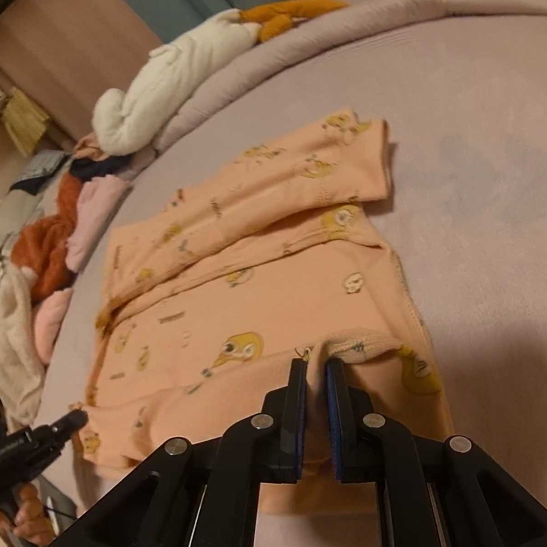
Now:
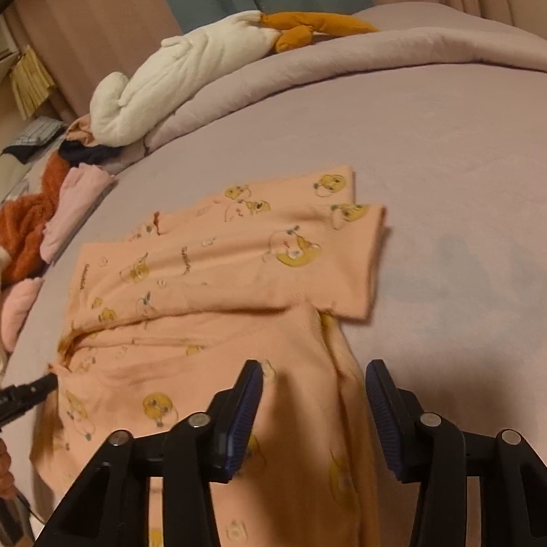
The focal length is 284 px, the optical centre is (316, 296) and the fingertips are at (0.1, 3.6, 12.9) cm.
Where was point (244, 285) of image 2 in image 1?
[275, 199]
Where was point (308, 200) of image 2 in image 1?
[320, 133]
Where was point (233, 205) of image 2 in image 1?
[252, 160]
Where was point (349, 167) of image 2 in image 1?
[351, 109]
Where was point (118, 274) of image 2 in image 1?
[151, 243]
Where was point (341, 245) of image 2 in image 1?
[355, 153]
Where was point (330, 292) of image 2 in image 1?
[352, 184]
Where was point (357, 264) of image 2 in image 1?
[371, 159]
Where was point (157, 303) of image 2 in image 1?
[194, 246]
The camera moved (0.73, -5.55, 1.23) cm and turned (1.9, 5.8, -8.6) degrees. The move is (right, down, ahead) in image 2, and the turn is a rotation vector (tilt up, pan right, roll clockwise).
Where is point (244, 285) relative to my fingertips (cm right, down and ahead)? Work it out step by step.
Same point in image 1: (275, 199)
Lens distortion: small
Corrected for the turn = (275, 199) rotated by (-1.9, -5.8, 8.6) degrees = (260, 201)
Shift in y = 201 - 285 = -84 px
Pixels from centre = 201 - 296 = -95 px
Depth = (focal length * move down - pixels from centre * move ahead) / shift = (284 * (-5.55) - (-95) * 1.23) / (-84) = (-1576.2 - (-116.85)) / (-84) = -1459.35 / (-84) = 17.4 cm
Right of the camera = (x - centre x) * depth / focal length = (244 - 316) * 17.4 / 284 = -4.4 cm
Down from the camera = (y - centre y) * depth / focal length = (285 - 296) * 17.4 / 284 = -0.7 cm
From the fingertips = (right, down, depth) - fingertips = (-4.4, -0.7, 17.4) - (0.1, 3.6, 12.9) = (-4.5, -4.3, 4.5) cm
Is that point where the fingertips would close? no
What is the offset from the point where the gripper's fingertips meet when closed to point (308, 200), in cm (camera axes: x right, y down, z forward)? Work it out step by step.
Same point in image 1: (320, 133)
Lens distortion: too large to triangulate
Depth by eye ≈ 21.4 cm
Right of the camera ≈ -0.6 cm
Down from the camera ≈ -7.6 cm
From the fingertips = (right, down, depth) - fingertips = (-0.6, -7.6, 21.4) - (0.1, 3.6, 12.9) = (-0.7, -11.2, 8.5) cm
Is that point where the fingertips would close? no
